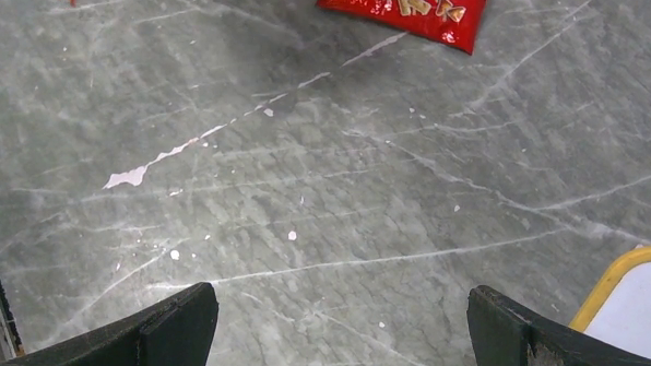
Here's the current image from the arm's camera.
- depth reading for the red bag at column 440, row 11: 14 inches
- the red bag at column 440, row 11 lateral position vs fingertips: right by 3 inches
